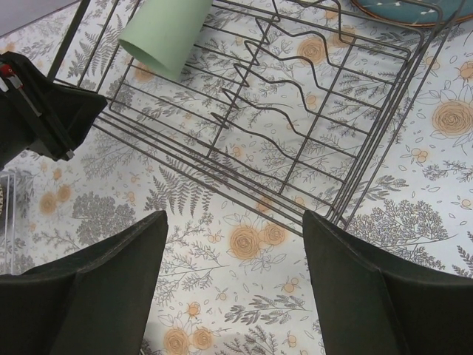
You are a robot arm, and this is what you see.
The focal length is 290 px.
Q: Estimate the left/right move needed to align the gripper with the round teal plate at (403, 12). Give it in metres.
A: right 0.187 meters
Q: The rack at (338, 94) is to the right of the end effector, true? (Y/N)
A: Y
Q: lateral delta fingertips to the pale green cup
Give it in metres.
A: left 0.093 meters
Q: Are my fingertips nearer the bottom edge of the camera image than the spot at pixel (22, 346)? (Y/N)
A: N
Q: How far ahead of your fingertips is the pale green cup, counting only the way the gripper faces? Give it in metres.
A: 0.277 meters
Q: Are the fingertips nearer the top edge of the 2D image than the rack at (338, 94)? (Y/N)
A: N
